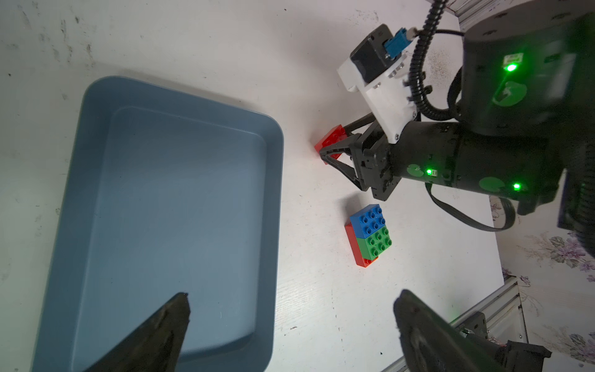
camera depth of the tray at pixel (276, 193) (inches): 10.0
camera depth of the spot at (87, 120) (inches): 7.1
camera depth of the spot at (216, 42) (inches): 10.7
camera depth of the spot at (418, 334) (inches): 3.1
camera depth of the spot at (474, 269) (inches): 19.5
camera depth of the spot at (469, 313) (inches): 18.4
